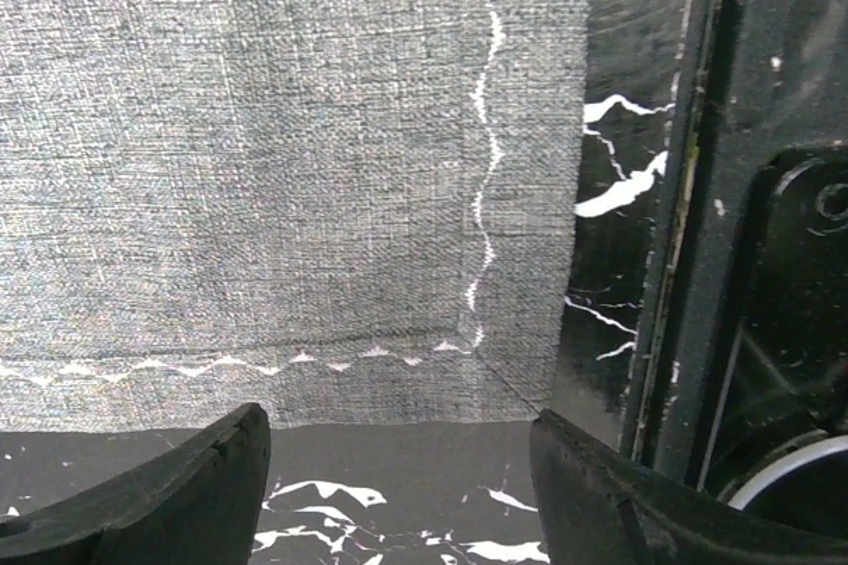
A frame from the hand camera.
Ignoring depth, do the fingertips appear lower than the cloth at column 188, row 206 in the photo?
Yes.

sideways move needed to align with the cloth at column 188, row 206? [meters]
0.049 m left or so.

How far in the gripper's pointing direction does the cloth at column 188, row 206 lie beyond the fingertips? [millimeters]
Approximately 33 mm.

